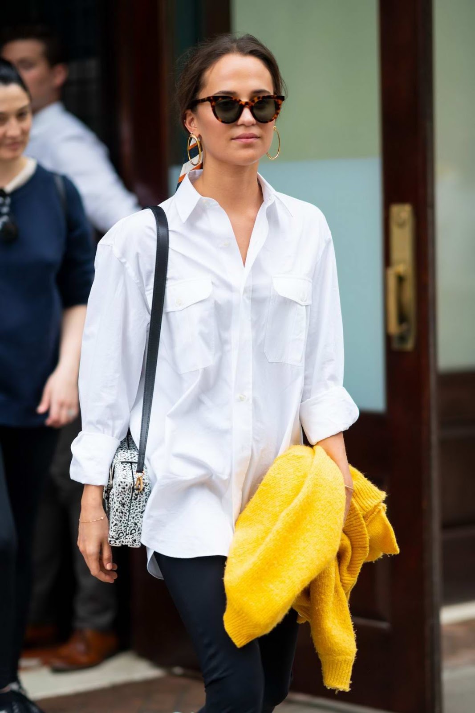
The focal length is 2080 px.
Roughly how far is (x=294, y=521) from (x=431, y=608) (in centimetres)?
261

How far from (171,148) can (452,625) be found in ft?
7.63

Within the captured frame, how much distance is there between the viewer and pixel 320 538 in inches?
158

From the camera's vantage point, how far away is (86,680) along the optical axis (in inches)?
305

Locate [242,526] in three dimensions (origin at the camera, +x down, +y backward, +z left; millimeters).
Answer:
(341, -4164, -11)

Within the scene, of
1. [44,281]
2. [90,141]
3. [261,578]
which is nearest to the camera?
[261,578]

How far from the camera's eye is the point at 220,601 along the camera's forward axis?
4.11 m

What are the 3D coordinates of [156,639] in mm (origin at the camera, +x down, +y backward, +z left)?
(1081, -7937, 308)

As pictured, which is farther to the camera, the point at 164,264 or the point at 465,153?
the point at 465,153

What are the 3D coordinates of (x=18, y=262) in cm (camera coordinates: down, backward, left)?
(-27, -601, 63)

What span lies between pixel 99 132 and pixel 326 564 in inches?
187

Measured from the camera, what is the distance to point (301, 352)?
14.5 feet

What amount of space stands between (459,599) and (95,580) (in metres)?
1.71

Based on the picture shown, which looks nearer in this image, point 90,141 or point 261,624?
point 261,624

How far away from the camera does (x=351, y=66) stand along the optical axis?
22.2ft

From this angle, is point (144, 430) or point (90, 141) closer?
point (144, 430)

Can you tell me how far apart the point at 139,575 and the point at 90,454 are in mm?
3767

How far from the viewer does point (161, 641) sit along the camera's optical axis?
7.89 m

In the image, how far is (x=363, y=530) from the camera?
4.43 metres

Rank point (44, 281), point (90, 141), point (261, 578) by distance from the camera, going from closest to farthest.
point (261, 578), point (44, 281), point (90, 141)

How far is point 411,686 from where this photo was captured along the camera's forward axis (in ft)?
21.7

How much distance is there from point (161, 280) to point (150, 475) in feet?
1.35

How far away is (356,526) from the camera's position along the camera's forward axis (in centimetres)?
445
